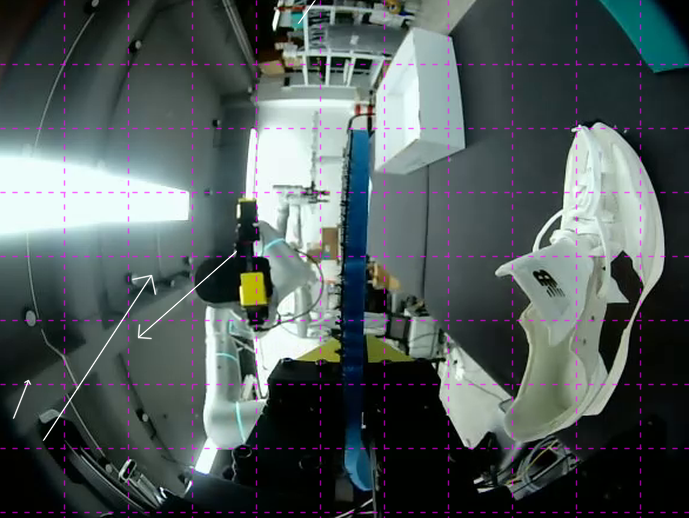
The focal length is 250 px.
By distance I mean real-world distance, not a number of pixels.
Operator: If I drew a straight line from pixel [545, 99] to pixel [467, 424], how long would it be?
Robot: About 2.0 m
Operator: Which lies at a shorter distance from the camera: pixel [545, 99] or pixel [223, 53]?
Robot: Pixel [545, 99]
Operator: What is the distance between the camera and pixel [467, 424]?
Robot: About 1.4 m
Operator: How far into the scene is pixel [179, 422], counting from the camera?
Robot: About 2.5 m
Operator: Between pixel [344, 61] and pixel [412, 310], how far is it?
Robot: About 4.6 m
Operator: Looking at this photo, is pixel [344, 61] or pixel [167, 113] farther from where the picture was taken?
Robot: Pixel [344, 61]
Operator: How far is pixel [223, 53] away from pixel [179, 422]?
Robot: About 5.8 m
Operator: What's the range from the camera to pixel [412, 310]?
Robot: About 2.0 m
